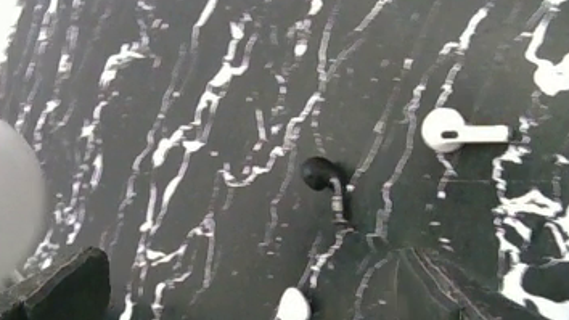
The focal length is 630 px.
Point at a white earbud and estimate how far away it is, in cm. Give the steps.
Position in the image: (447, 132)
Endpoints: (421, 130), (510, 130)
Size in pixels = 510 - 421 = 89 px
Actual size ≈ 3.3 cm
Distance = focal length × actual size / size in pixels = 630 × 3.3 / 89 = 23.4 cm
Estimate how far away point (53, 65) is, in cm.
55.6
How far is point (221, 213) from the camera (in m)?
0.349
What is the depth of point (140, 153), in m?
0.422
